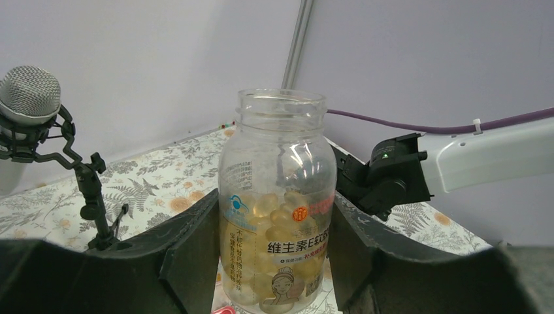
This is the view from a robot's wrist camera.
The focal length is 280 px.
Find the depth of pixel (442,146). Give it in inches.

It's 11.5 in away.

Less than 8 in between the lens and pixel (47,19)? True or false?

false

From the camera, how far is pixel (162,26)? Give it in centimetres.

The camera is 54.9 cm from pixel (162,26).

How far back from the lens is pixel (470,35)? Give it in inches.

Roughly 23.5 in.

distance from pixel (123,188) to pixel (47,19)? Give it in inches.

About 12.2 in apart.

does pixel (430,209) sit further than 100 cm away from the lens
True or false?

false

